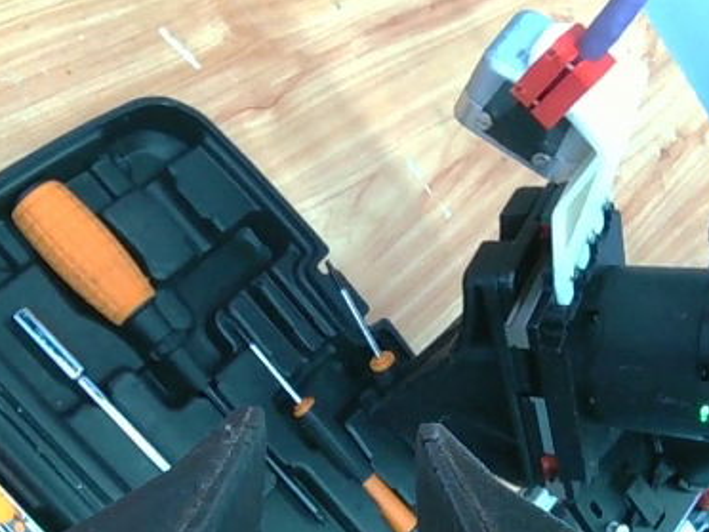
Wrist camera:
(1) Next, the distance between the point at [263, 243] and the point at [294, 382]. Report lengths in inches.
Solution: I get 2.8 inches.
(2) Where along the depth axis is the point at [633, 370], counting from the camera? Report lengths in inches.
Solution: Its depth is about 9.1 inches.
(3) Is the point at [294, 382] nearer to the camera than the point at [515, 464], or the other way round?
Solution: The point at [515, 464] is in front.
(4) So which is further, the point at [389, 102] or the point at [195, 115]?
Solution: The point at [389, 102] is the farther one.
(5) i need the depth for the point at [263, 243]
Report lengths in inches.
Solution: About 14.2 inches from the camera.
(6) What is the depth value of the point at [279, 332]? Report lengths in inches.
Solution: About 13.3 inches.
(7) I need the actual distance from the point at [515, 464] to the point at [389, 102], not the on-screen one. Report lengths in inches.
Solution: Roughly 9.4 inches in a straight line.
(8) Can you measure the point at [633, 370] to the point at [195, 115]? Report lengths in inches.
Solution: Roughly 8.5 inches in a straight line.
